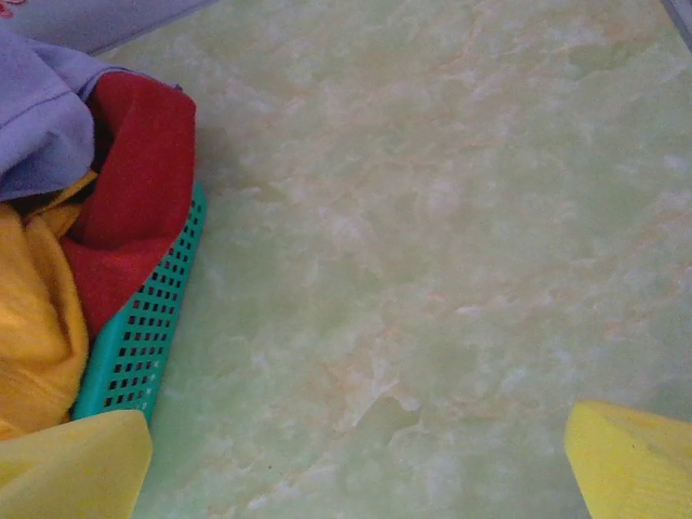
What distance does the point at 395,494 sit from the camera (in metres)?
0.281

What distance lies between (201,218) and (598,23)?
35.3 centimetres

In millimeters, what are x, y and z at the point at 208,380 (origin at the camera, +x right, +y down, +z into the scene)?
(-111, 95, 331)

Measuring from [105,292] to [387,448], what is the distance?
20.5 cm

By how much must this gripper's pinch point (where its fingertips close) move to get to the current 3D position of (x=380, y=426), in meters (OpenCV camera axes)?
(0.020, 0.080, 0.200)

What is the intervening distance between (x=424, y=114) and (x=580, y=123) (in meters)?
0.115

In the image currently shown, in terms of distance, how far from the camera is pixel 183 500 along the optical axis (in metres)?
0.314

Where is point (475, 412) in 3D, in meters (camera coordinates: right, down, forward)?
(0.084, 0.102, 0.281)

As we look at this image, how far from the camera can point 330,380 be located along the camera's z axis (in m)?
0.308

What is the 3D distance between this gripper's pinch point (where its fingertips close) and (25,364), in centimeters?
20.7

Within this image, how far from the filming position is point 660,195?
284 mm

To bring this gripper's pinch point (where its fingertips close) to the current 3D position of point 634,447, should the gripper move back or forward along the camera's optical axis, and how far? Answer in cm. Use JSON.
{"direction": "back", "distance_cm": 2.1}

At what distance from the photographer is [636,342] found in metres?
0.268

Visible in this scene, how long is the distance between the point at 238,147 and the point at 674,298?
1.145 feet

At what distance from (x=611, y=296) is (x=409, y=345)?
138 millimetres

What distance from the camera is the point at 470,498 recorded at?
0.884 feet

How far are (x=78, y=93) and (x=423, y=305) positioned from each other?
269 millimetres

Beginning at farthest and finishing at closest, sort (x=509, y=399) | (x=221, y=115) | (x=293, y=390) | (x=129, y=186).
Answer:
(x=221, y=115) → (x=293, y=390) → (x=509, y=399) → (x=129, y=186)

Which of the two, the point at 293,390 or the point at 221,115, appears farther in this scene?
the point at 221,115

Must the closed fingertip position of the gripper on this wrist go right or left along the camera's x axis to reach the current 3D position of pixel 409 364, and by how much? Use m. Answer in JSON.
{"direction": "right", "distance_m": 0.041}

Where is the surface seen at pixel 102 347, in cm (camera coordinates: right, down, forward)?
(-14.4, 5.1, 24.3)

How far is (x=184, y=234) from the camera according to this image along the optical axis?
13.02 inches

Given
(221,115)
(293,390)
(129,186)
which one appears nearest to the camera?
(129,186)

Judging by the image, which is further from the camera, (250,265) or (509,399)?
(250,265)

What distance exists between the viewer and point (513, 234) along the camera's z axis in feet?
0.989

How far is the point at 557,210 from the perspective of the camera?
0.298m

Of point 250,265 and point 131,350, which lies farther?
point 250,265
